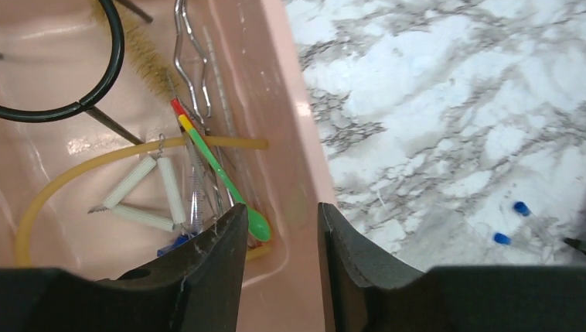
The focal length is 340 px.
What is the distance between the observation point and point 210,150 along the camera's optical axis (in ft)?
0.87

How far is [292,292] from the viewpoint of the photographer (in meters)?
0.26

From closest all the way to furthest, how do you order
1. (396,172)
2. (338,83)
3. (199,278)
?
(199,278) → (338,83) → (396,172)

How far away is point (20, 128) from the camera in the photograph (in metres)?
0.26

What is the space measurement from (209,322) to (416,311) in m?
0.06

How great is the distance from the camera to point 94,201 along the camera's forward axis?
11.14 inches

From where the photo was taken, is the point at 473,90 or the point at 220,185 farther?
the point at 473,90

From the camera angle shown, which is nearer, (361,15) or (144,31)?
(144,31)

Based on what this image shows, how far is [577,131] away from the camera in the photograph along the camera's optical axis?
0.45 meters

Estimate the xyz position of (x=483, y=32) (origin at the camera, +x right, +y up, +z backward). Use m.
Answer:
(0.225, 0.158, -0.388)

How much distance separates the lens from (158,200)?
0.29 metres

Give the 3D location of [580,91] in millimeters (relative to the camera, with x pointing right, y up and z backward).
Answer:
(393, 101, -443)

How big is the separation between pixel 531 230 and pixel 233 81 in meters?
0.43

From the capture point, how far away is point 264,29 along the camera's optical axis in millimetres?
179

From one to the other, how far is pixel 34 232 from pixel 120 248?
63 mm

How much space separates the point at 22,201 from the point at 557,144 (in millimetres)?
592

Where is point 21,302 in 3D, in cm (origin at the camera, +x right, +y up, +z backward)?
(-2.6, -1.3, -3.2)

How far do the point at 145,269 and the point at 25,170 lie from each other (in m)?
0.25

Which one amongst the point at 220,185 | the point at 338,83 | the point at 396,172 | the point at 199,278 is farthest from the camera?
the point at 396,172

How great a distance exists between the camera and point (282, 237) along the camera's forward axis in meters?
0.29

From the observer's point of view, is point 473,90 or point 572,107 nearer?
point 473,90

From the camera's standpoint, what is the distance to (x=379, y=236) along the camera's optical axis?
371 millimetres

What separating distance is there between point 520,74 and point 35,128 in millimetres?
516
